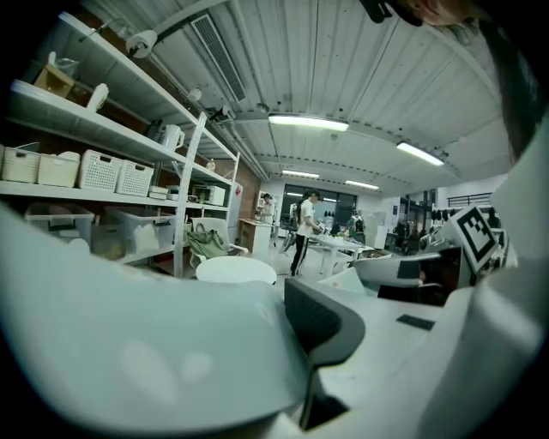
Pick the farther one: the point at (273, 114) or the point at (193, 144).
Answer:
the point at (273, 114)
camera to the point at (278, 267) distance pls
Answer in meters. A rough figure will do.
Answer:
About 2.5 m from the camera.
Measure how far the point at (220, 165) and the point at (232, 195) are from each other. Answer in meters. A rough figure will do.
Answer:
I get 1.0 m.
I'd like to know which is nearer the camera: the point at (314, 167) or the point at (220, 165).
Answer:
The point at (220, 165), I think.
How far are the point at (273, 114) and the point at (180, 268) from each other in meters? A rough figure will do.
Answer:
The distance is about 2.3 m.
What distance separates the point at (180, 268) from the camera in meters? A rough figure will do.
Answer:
The camera is 1.1 m from the point at (180, 268).
